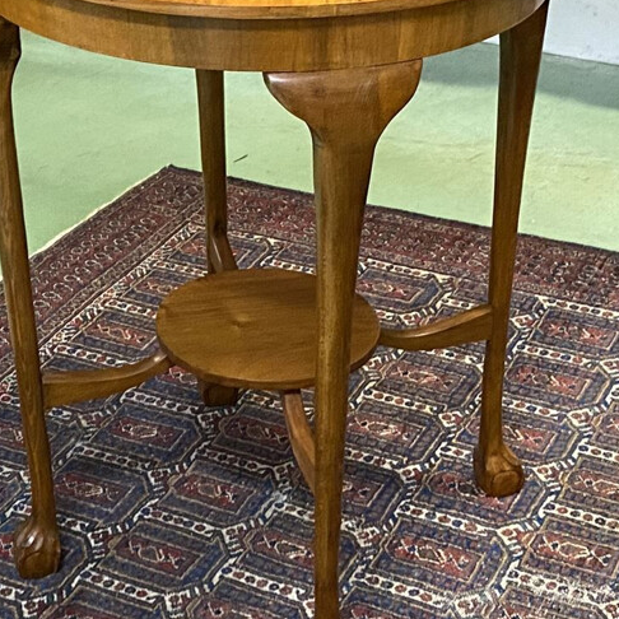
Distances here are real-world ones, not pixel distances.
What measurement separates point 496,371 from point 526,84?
0.45m

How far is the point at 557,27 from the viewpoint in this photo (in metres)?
3.86

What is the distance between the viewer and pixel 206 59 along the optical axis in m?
1.47

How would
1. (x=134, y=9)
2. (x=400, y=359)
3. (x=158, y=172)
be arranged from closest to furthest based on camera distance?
1. (x=134, y=9)
2. (x=400, y=359)
3. (x=158, y=172)

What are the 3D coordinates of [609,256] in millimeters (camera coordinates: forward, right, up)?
(2858, 593, 105)

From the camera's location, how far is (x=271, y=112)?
3.54 meters

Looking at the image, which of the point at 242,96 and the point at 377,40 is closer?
the point at 377,40

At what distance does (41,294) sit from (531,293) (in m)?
0.93

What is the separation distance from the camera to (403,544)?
2094 mm

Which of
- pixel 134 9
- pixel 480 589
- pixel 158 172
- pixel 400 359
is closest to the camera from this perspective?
pixel 134 9

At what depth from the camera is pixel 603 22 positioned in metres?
3.80

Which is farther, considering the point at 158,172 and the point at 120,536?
the point at 158,172

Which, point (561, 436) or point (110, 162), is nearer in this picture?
point (561, 436)

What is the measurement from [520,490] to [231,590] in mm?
493

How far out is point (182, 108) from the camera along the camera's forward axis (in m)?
3.54

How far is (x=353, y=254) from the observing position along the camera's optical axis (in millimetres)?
1606

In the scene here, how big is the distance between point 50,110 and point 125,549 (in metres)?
1.74

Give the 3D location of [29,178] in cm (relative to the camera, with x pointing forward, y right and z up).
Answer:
(318, -63, 29)

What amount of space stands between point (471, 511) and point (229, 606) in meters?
0.42

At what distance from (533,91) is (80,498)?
909 millimetres

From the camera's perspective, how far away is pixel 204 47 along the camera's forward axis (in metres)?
1.46

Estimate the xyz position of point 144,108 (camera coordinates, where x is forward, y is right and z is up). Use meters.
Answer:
(3.54, -0.41, 0.50)

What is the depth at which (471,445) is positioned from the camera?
2316mm
